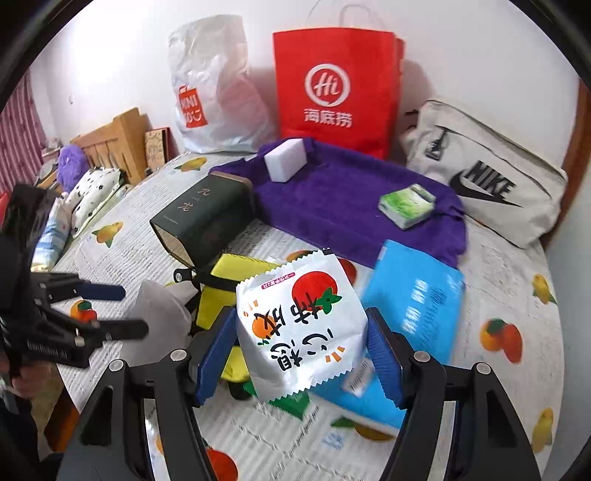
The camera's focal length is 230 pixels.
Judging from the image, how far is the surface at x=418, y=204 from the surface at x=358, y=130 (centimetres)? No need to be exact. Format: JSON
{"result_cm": 18}
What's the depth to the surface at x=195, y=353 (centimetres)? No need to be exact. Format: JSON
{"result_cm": 7}
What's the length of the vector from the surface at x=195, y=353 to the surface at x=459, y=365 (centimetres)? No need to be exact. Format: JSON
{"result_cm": 23}
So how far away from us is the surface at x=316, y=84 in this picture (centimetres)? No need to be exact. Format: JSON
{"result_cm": 33}
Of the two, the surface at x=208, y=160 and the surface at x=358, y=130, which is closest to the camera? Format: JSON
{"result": "surface at x=358, y=130"}
